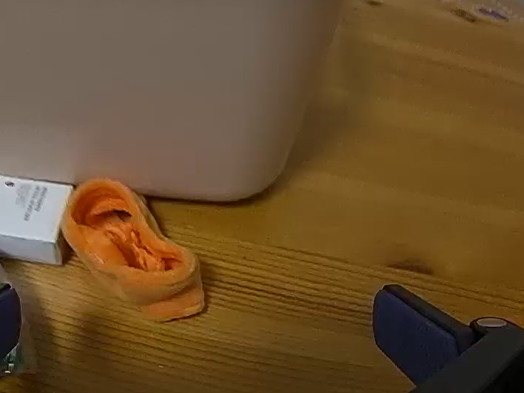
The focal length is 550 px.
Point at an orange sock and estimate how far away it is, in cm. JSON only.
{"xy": [172, 274], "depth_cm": 18.0}
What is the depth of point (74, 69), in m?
0.175
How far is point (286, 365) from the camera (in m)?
0.191
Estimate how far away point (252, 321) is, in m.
0.204
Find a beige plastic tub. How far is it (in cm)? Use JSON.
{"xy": [69, 1], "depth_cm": 15.4}
